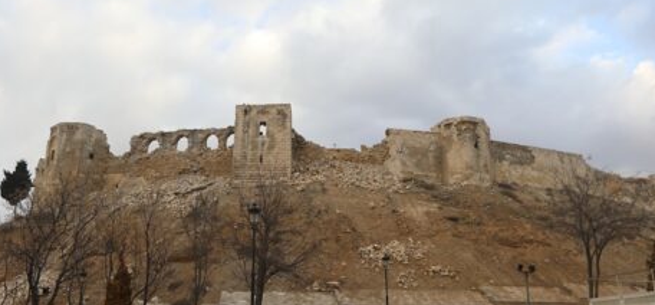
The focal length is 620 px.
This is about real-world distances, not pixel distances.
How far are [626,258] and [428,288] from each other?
1609cm

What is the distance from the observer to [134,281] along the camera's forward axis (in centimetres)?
3295

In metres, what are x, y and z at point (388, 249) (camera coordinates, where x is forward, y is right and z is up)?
(37.87, 3.72, -5.96)

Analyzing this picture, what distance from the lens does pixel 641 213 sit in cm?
5385

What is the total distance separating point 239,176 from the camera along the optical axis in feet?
159

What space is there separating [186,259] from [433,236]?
16.0 m

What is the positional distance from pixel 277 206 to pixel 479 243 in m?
17.1

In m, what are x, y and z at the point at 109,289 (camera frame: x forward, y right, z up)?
(21.94, -7.89, -4.98)

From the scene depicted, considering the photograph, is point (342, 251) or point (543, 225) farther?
point (543, 225)

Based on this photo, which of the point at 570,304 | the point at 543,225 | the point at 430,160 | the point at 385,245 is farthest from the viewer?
the point at 430,160

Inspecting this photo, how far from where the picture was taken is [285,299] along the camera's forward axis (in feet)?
100

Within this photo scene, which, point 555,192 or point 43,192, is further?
point 555,192

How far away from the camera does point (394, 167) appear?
2099 inches

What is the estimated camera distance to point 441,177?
53955mm

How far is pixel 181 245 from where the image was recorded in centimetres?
3793

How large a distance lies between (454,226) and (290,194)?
11.7 metres

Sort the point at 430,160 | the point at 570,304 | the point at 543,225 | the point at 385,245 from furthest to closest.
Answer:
1. the point at 430,160
2. the point at 543,225
3. the point at 385,245
4. the point at 570,304

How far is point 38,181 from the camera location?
2054 inches

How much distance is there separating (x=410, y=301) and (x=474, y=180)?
2332cm

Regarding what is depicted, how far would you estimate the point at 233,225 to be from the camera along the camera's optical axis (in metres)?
39.6

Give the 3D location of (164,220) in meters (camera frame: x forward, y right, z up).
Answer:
(42.42, -11.36, -4.77)

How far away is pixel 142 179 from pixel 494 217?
95.7ft

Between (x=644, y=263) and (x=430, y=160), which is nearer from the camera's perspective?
(x=644, y=263)
